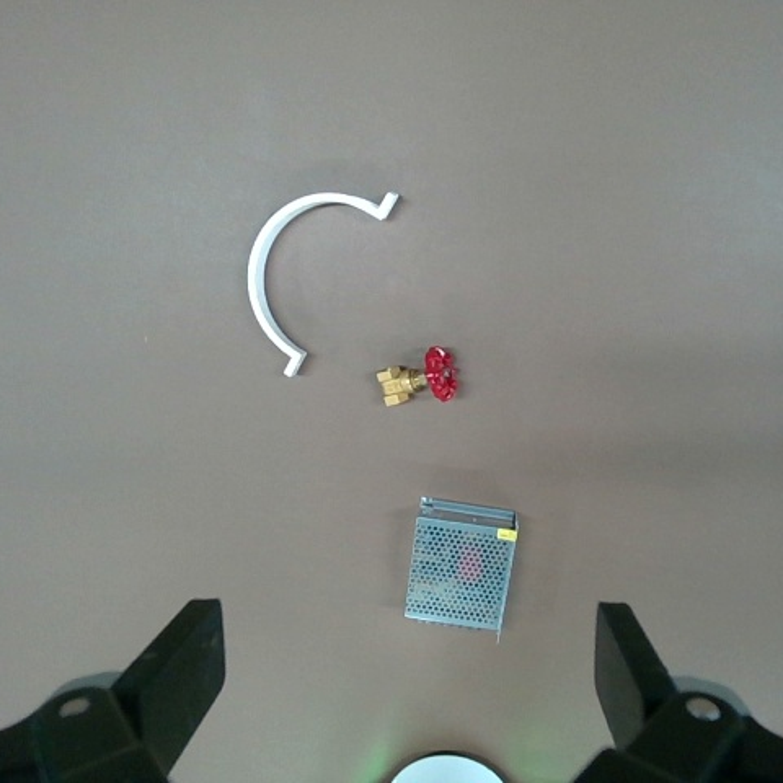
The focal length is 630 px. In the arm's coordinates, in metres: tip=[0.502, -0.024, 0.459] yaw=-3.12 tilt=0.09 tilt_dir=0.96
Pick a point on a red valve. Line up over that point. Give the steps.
Red valve: pixel (441, 374)
Going straight down, the gripper lands at: (463, 386)
Error right in the image ≈ -0.019 m
Error up in the image ≈ 0.018 m
Image right, in the arm's axes = (cos(yaw), sin(yaw)) = (cos(-3.12), sin(-3.12)) = (-1.000, -0.022)
Image up, in the arm's axes = (-sin(yaw), cos(yaw)) = (0.022, -1.000)
Move = error right · image right + error up · image up = -0.019 · (-1.000, -0.022) + 0.018 · (0.022, -1.000) = (0.019, -0.018) m
Target = tip + move = (0.502, -0.024) + (0.019, -0.018) = (0.521, -0.042) m
Length of the move = √(0.019² + (-0.018)²) = 0.026 m
Lined up before moving (within 0.02 m)? 0.026 ≥ 0.02, so no
